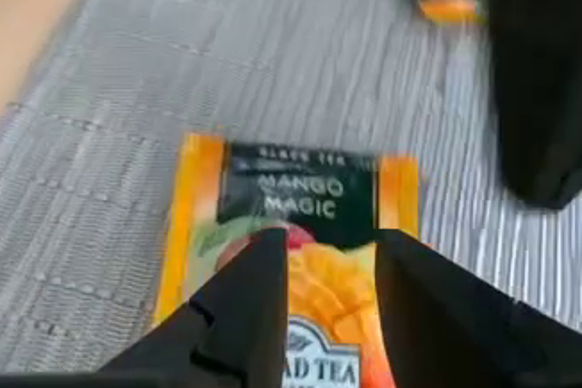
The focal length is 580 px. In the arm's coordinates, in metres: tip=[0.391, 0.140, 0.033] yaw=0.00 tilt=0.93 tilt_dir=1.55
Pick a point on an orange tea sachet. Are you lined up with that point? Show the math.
Orange tea sachet: at (252, 186)
Spot straight below the gripper: (326, 307)
Gap right in the image ≈ -0.018 m
Gap up in the image ≈ 0.032 m
Image right, in the arm's axes = (cos(yaw), sin(yaw)) = (cos(0.00), sin(0.00)) = (1.000, 0.000)
Image up, in the arm's axes = (-sin(yaw), cos(yaw)) = (0.000, 1.000)
Move = gap right * image right + gap up * image up = -0.018 * (1.000, 0.000) + 0.032 * (0.000, 1.000) = (-0.018, 0.032) m
New position = tip + move = (0.391, 0.140) + (-0.018, 0.032) = (0.373, 0.172) m
Distance to move = sqrt((-0.018)^2 + 0.032^2) = 0.037 m
Lined up (within 0.02 m)? 0.037 >= 0.02, so no
